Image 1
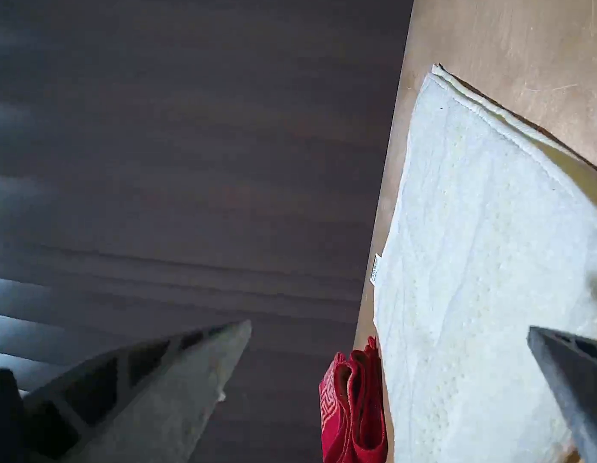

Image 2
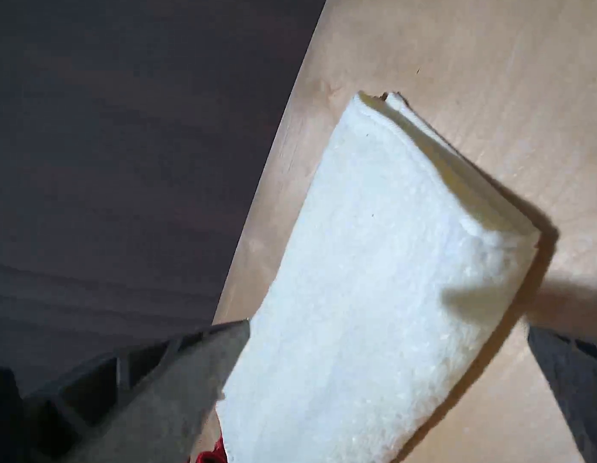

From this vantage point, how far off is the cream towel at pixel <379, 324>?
20.3cm
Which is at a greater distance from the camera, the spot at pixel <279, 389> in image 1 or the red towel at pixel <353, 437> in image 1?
The spot at pixel <279, 389> in image 1
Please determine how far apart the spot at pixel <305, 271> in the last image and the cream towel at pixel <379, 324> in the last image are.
10.8cm
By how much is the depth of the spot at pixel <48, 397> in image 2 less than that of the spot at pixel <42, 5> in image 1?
101.0cm
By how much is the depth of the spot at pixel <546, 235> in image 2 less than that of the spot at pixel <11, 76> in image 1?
105.1cm
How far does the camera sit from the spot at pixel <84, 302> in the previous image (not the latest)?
155.5cm
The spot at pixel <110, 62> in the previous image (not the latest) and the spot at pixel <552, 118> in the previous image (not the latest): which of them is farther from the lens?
The spot at pixel <110, 62> in the previous image (not the latest)
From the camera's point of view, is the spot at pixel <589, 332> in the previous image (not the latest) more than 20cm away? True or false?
False
